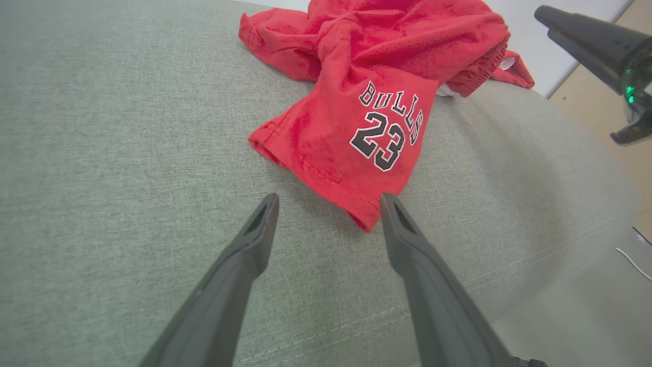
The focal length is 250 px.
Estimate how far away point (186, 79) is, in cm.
18.0
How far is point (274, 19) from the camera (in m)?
0.22
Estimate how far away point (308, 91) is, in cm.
21.8
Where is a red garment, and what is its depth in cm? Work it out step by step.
Location: (515, 75)
Edge pixels: (511, 83), (520, 56)
Size in pixels = sqrt((520 - 511)^2 + (83 - 56)^2) = 28 px
Actual size: about 4.7 cm
Depth = focal length * actual size / size in pixels = 250 * 4.7 / 28 = 42.0 cm
